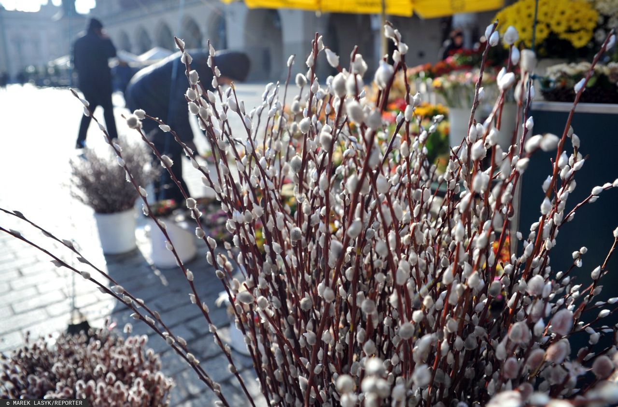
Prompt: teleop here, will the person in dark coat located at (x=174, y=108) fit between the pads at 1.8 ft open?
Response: Yes

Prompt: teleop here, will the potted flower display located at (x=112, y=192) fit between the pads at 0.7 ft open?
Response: No

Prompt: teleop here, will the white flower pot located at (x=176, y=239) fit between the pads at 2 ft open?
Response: Yes

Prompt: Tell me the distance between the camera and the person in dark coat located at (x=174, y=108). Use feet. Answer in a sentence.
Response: Its depth is about 12.4 ft.

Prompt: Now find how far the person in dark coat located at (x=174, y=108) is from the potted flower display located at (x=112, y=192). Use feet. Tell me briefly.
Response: Looks like 2.1 ft.

